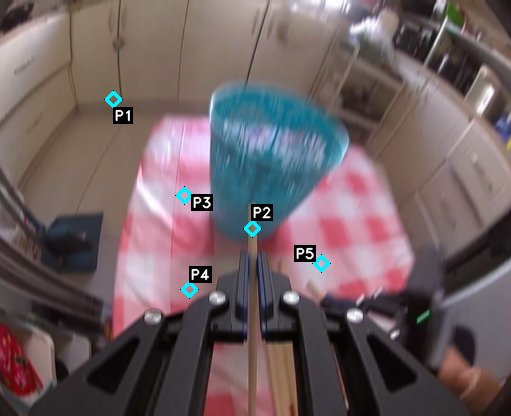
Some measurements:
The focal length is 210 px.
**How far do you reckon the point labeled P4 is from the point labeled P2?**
about 12.6 centimeters

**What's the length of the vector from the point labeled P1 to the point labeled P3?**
about 116.7 centimeters

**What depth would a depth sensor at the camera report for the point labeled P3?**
about 28.1 centimeters

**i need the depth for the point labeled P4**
about 21.3 centimeters

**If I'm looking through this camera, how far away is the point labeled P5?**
about 27.7 centimeters

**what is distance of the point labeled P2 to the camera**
about 14.5 centimeters

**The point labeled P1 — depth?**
about 90.6 centimeters

